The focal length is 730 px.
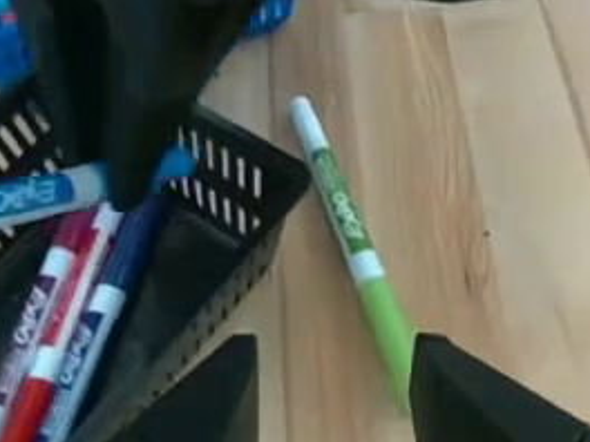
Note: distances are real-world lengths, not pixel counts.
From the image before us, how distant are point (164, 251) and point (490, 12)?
181 millimetres

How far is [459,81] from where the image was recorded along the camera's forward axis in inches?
12.15

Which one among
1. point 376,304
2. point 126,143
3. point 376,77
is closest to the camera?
point 126,143

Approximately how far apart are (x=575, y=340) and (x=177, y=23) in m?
0.167

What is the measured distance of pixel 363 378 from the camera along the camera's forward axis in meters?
0.243

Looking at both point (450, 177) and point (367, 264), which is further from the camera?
point (450, 177)

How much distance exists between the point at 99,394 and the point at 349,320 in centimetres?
9.0

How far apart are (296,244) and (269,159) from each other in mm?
53

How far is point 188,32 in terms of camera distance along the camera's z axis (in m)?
0.176

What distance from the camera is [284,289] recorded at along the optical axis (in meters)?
0.262

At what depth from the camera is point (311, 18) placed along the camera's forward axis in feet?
1.096

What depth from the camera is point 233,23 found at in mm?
192

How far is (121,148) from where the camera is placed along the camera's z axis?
18.9 centimetres

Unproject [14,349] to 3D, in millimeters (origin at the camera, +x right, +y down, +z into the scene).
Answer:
(-95, 44, 241)

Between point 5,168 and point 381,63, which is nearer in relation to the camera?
point 5,168

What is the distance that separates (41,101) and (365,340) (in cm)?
14.4

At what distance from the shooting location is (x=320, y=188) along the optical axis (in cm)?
27.6

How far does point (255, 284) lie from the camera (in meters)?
0.260

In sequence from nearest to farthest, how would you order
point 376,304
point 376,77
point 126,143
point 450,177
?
point 126,143
point 376,304
point 450,177
point 376,77

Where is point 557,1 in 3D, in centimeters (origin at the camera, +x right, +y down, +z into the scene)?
(11.7, -9.8, 32.9)

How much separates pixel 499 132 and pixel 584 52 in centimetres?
5.8

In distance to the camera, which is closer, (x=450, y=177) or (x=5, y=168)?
(x=5, y=168)

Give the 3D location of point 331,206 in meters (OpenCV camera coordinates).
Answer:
(0.013, -0.005, 0.269)
